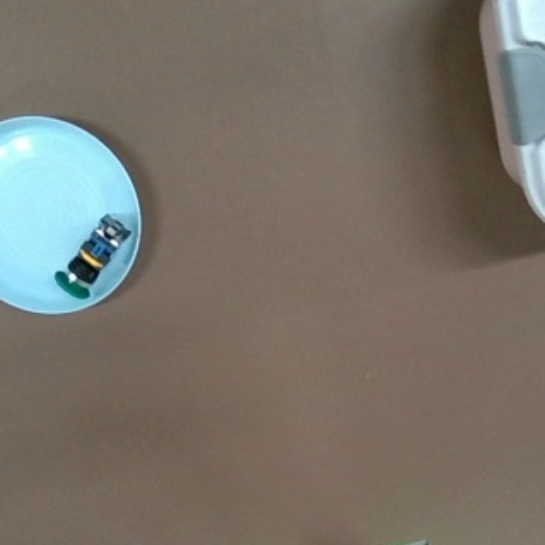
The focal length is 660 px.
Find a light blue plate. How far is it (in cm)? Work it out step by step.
Location: (31, 183)
Endpoints: (42, 117), (42, 313)
Apparent span = 313 - 117 = 196 px
True span ≈ 18.4 cm
Distance from the camera = focal length · true span / apparent span = 660 · 18.4 / 196 = 62.0 cm
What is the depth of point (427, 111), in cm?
60.5
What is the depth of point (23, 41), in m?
0.588
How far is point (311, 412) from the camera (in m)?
0.702
